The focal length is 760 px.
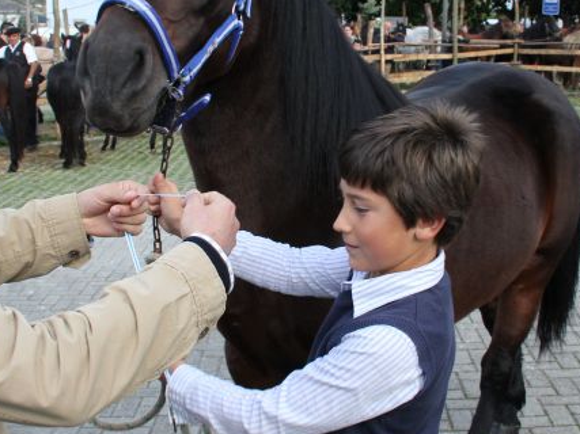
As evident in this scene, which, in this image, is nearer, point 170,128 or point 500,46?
point 170,128

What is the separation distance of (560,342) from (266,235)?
2.41 m

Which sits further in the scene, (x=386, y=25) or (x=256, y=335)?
(x=386, y=25)

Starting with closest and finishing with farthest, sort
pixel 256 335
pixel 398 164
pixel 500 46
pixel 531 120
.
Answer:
pixel 398 164, pixel 256 335, pixel 531 120, pixel 500 46

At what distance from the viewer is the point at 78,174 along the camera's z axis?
10.9 meters

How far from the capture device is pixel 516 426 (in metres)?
3.76

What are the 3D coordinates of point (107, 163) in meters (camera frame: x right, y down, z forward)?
(-2.88, -0.85, 11.82)

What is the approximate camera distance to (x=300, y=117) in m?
2.11

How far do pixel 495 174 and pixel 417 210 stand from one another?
1416 mm

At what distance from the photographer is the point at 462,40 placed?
69.7 feet

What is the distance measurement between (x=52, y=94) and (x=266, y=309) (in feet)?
33.1

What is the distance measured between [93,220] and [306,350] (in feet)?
2.64

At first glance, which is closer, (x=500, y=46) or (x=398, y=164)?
(x=398, y=164)

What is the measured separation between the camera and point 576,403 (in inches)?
163

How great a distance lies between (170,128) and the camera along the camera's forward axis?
74.4 inches

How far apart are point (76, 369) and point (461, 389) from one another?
11.4 ft

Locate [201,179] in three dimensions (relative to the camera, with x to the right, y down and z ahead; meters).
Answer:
(-0.26, -0.11, 2.18)

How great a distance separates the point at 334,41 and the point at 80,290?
4341 mm

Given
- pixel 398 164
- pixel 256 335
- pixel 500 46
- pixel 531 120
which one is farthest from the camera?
pixel 500 46

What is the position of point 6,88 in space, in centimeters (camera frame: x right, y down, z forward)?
(-429, -194, 1113)

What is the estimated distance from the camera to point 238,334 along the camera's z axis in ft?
7.51

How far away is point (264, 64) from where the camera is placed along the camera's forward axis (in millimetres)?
2099

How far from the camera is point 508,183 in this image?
9.79ft
